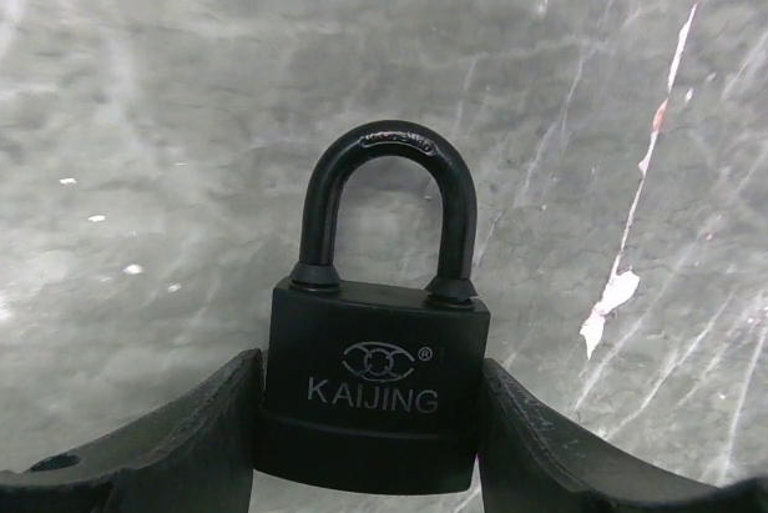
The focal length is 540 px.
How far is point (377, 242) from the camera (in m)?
0.158
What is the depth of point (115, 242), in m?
0.139
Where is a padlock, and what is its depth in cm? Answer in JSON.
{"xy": [377, 346], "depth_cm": 12.2}
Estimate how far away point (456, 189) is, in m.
0.128
